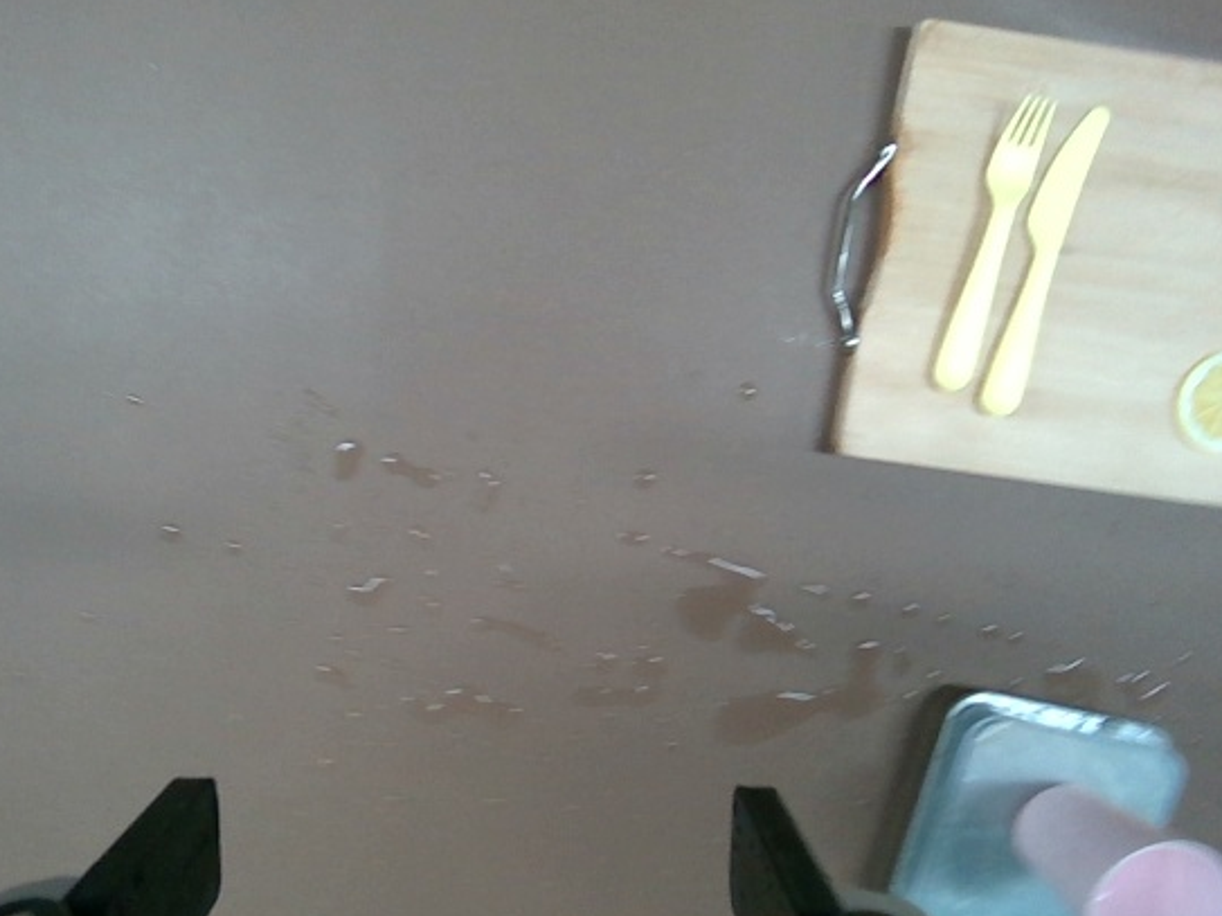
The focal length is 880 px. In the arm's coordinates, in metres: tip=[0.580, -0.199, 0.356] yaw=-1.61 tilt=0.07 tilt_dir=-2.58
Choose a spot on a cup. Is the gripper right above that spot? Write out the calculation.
Cup: at (1133, 872)
Where the gripper would land: (491, 523)
Error right in the picture ~ 0.326 m
Error up in the picture ~ -0.169 m
Picture right, in the arm's axes = (cos(yaw), sin(yaw)) = (cos(-1.61), sin(-1.61)) = (-0.039, -0.999)
Picture up, in the arm's axes = (-sin(yaw), cos(yaw)) = (0.999, -0.039)
Move = error right * picture right + error up * picture up = 0.326 * (-0.039, -0.999) + (-0.169) * (0.999, -0.039) = (-0.182, -0.319) m
New position = tip + move = (0.580, -0.199) + (-0.182, -0.319) = (0.398, -0.518) m
Distance to move = sqrt((-0.182)**2 + (-0.319)**2) = 0.367 m
Lined up (within 0.02 m)? 0.367 >= 0.02, so no
